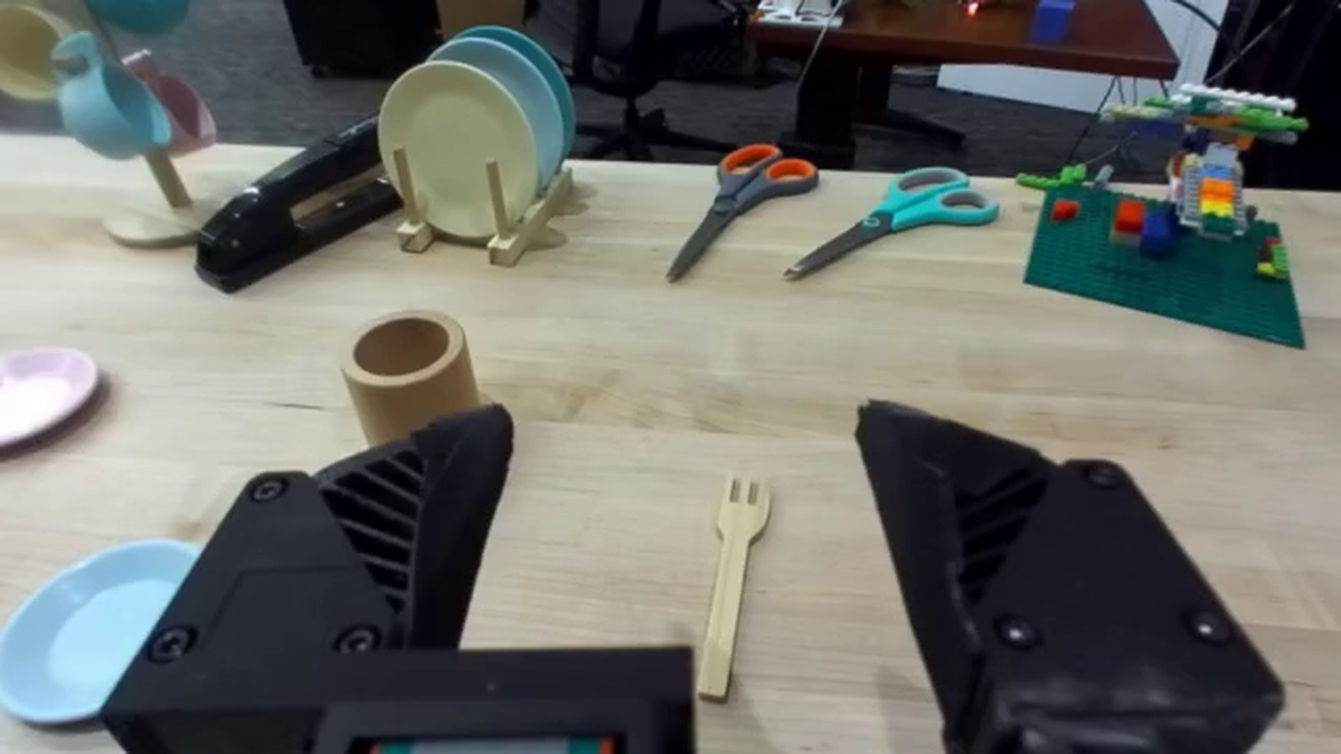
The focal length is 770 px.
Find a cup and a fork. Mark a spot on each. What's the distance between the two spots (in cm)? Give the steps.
Cup: pixel (411, 375), depth ~ 34.7 cm
Fork: pixel (732, 583), depth ~ 32.7 cm
Offset in the image plane ~ 16.9 cm
Depth offset = 34.7 - 32.7 = 2.0 cm
Distance = sqrt(offset in the image plane**2 + depth offset**2) = sqrt(16.9**2 + 2.0**2) = 17.0 cm
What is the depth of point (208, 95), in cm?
295.5
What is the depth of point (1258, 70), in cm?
158.4
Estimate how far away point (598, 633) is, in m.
0.313
